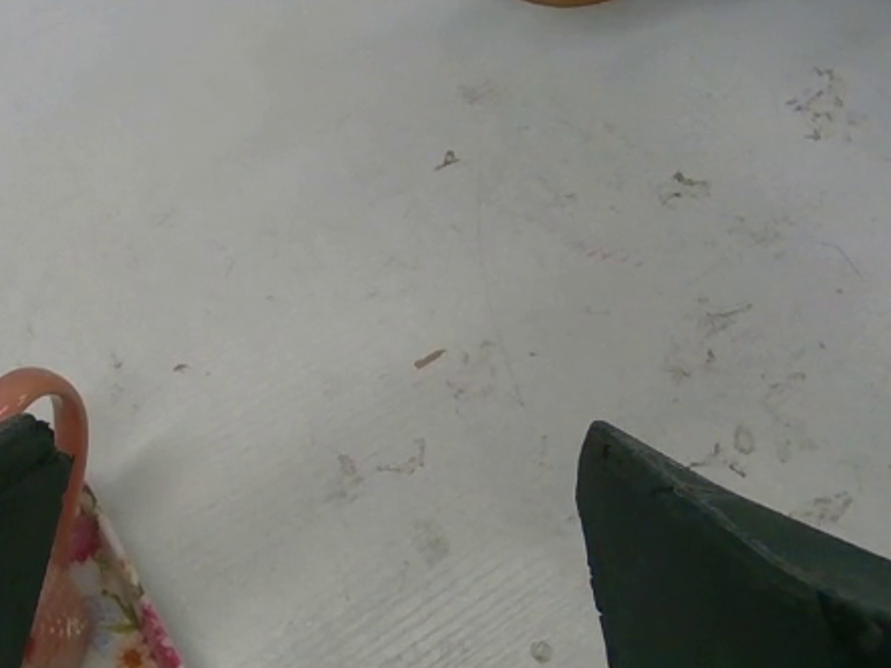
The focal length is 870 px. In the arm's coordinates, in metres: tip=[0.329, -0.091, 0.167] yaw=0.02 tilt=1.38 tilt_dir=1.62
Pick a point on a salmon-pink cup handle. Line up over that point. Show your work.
Salmon-pink cup handle: at (23, 387)
Spot straight below the gripper: (400, 616)
Gap right in the image ~ -0.103 m
Gap up in the image ~ 0.053 m
Image right, in the arm's axes = (cos(yaw), sin(yaw)) = (cos(0.02), sin(0.02)) = (1.000, 0.020)
Image up, in the arm's axes = (-sin(yaw), cos(yaw)) = (-0.020, 1.000)
Move = gap right * image right + gap up * image up = -0.103 * (1.000, 0.020) + 0.053 * (-0.020, 1.000) = (-0.104, 0.051) m
Goal = tip + move = (0.329, -0.091) + (-0.104, 0.051) = (0.225, -0.040) m
Distance to move = sqrt((-0.104)**2 + 0.051**2) = 0.116 m
Lined up already (within 0.02 m)? 0.116 >= 0.02, so no
